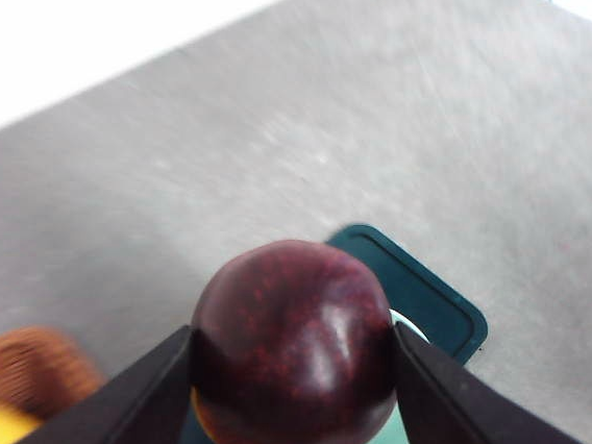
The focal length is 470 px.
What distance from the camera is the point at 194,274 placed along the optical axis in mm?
439

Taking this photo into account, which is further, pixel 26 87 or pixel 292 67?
pixel 292 67

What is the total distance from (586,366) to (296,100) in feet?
1.372

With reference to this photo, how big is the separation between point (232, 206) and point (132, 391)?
406mm

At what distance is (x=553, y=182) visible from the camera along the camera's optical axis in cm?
54.5

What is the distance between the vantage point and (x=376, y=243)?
1.545 ft

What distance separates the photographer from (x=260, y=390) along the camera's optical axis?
10.4cm

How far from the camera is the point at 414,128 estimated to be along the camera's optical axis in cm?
58.3

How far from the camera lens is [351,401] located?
106 millimetres

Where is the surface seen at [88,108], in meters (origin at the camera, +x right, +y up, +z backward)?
(-0.245, 0.133, -0.559)

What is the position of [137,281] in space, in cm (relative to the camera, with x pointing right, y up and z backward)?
(-14.5, -5.5, -43.1)

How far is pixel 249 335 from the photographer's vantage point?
0.351ft

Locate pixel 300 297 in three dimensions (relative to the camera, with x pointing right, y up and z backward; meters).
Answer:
(0.001, -0.018, -0.110)

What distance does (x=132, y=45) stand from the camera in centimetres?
58.4

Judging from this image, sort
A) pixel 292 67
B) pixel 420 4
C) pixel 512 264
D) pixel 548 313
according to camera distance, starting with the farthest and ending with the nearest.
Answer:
1. pixel 420 4
2. pixel 292 67
3. pixel 512 264
4. pixel 548 313

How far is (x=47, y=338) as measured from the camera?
12.96 inches

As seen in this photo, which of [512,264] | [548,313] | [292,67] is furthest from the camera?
[292,67]

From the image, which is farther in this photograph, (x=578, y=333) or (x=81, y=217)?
(x=81, y=217)

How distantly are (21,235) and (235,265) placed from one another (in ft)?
1.340

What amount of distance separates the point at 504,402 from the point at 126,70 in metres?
0.620

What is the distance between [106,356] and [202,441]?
10.7 centimetres

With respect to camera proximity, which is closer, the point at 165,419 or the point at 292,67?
the point at 165,419

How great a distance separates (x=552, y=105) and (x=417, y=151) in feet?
0.717
